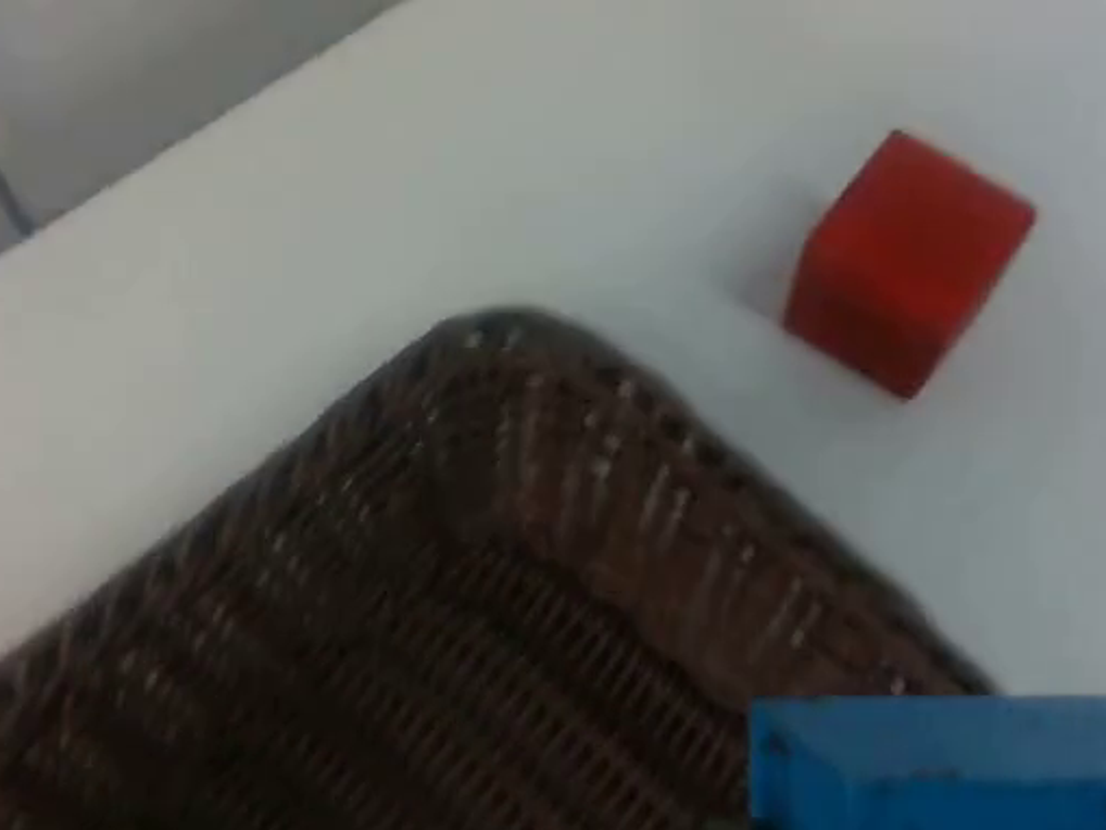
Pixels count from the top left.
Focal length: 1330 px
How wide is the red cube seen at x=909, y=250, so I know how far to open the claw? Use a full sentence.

The true width of the red cube seen at x=909, y=250 is 5.0 cm.

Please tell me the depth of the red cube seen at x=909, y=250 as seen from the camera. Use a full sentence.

From the lens, the red cube seen at x=909, y=250 is about 37.8 cm away.

